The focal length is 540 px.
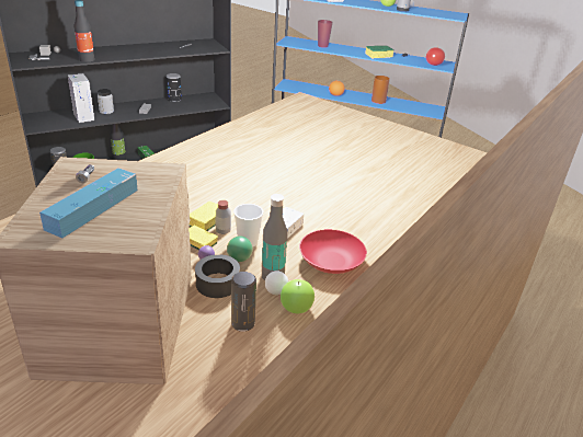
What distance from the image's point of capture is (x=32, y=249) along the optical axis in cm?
89.4

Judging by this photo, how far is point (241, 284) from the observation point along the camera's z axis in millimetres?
1135

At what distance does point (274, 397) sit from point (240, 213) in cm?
102.1

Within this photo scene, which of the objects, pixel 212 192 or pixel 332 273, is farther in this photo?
pixel 212 192

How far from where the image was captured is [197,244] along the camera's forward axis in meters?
1.431

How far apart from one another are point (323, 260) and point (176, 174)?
488 mm

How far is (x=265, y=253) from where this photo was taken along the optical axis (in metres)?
1.308

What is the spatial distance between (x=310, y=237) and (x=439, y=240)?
74.7 cm

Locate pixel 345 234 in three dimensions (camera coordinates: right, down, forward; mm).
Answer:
(148, 45, 1476)

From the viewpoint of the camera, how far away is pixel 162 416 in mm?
1018

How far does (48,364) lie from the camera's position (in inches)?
41.14

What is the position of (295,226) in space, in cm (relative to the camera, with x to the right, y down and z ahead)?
(1.1, 2.1, 152.5)

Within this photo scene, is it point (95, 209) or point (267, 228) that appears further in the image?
point (267, 228)

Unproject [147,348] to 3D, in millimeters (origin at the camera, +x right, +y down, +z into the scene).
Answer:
(-269, 243, 1022)

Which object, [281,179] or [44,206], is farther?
[281,179]

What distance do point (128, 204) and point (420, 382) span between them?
0.641 m

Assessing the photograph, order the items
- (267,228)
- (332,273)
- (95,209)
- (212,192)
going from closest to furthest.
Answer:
(95,209) < (267,228) < (332,273) < (212,192)

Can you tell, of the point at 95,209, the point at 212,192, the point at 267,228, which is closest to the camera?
the point at 95,209

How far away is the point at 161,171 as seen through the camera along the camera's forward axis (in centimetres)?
113.2

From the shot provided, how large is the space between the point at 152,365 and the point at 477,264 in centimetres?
65.5

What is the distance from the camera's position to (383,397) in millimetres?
803

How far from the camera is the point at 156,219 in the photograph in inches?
38.80

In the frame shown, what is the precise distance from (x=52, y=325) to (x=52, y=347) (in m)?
0.058
